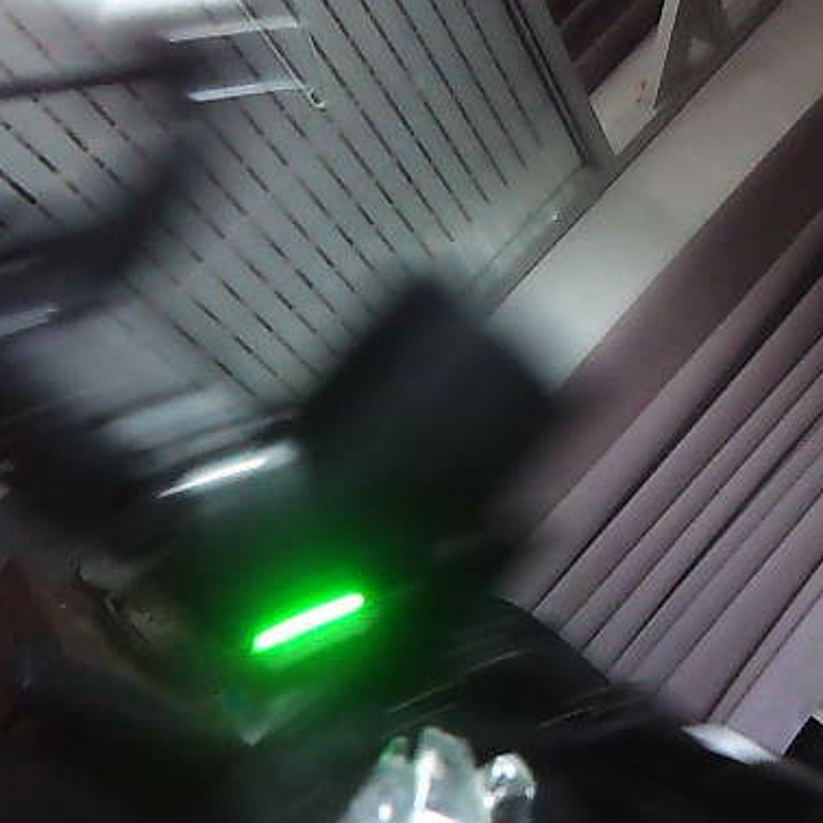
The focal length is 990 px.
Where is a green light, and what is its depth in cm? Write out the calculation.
Position in the image: (316, 617)
Edge pixels: (252, 646), (363, 597)
Size in the image = sqrt((363 - 252)^2 + (646 - 597)^2) = 121 px
Physical size ≈ 2.5 cm
Depth = focal length * physical size / size in the image = 990 * 2.5 / 121 = 20.5 cm
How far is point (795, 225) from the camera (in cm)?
158.3
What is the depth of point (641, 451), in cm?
152.1
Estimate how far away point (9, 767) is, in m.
1.266
